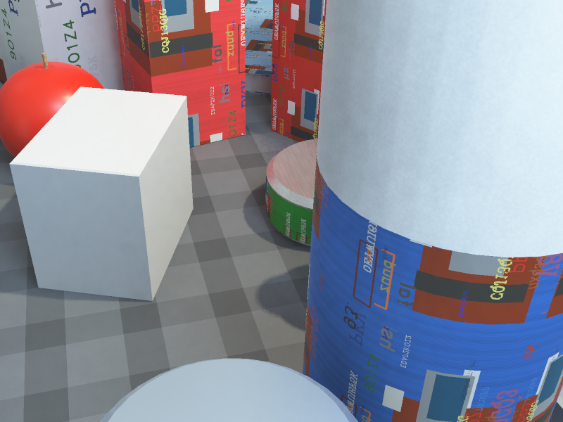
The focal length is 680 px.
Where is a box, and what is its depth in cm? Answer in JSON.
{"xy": [106, 192], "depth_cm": 33.4}
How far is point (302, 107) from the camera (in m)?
0.51
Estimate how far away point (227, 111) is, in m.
0.51
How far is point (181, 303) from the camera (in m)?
0.37
